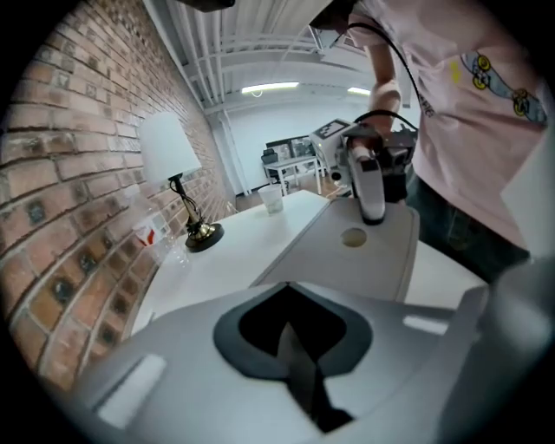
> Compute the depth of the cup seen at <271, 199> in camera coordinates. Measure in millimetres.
Looks like 397 millimetres.
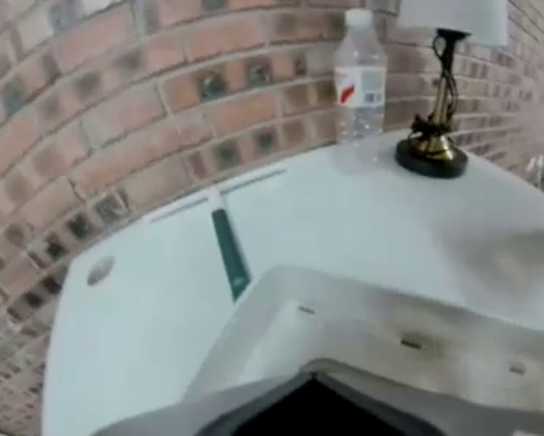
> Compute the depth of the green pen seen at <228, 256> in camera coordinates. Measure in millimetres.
Looks like 227 millimetres.
